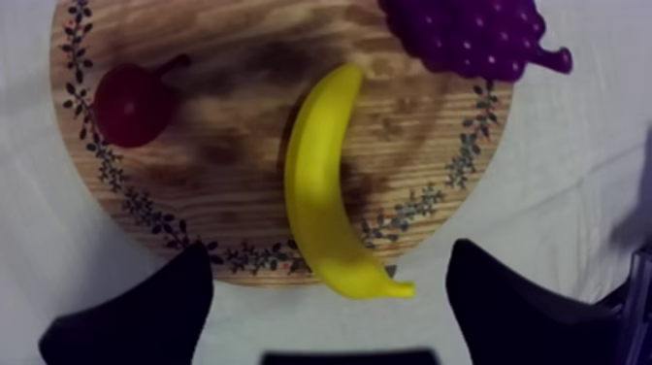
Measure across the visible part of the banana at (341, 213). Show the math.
Real size ~ 13.7 cm
Edges: (311, 90), (363, 298)
Apparent size = sqrt((363 - 311)**2 + (298 - 90)**2) = 214 px
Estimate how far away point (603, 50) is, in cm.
26.3
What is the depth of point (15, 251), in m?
0.234
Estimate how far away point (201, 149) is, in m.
0.240
